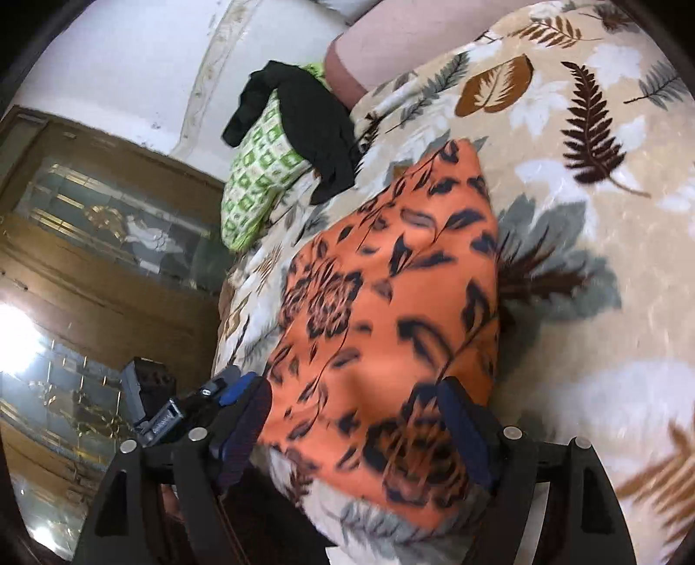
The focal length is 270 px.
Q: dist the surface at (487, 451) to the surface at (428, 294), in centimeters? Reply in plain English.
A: Measured point to point, the surface at (487, 451) and the surface at (428, 294) are 10.8 centimeters apart.
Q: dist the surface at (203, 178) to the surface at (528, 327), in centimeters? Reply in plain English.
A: Measured point to point, the surface at (203, 178) and the surface at (528, 327) are 134.4 centimeters apart.
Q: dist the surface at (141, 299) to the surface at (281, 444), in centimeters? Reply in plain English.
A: Measured point to point, the surface at (141, 299) and the surface at (281, 444) are 102.2 centimeters apart.
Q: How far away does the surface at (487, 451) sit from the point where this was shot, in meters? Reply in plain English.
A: The camera is separated from the surface at (487, 451) by 0.065 meters.
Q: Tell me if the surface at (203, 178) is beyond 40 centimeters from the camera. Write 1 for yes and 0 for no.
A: 1
